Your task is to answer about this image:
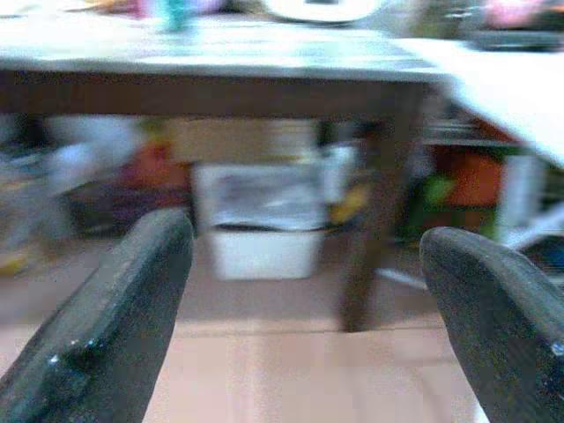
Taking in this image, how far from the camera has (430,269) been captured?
0.097 metres

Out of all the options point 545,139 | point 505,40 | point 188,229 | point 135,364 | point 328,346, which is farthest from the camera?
point 328,346

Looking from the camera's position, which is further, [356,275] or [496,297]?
[356,275]

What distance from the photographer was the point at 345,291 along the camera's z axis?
0.909 metres

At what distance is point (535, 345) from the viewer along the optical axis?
6.0 centimetres

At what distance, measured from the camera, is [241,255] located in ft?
3.375

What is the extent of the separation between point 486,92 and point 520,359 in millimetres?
557

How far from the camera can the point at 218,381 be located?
865 millimetres

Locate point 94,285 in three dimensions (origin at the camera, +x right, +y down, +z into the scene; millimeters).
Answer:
(-35, 14, 65)

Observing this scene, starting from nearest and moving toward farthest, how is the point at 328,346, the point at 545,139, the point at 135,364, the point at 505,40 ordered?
the point at 135,364 → the point at 545,139 → the point at 505,40 → the point at 328,346

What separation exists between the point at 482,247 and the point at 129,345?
0.076 m

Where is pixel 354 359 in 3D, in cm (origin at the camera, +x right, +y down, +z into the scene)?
(17.8, 38.7, 92.2)

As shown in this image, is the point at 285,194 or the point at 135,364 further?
the point at 285,194

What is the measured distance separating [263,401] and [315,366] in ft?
0.497

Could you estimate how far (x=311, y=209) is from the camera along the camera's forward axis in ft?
3.249

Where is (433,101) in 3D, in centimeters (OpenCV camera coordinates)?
(24.8, -18.1, 60.1)

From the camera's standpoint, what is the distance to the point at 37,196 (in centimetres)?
101.2

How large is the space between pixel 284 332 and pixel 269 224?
0.296m

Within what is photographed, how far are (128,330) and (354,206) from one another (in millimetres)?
1043

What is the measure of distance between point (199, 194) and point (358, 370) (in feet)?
2.315

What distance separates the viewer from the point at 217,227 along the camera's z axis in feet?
3.152

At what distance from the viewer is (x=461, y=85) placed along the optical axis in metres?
0.577

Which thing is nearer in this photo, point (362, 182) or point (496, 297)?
point (496, 297)
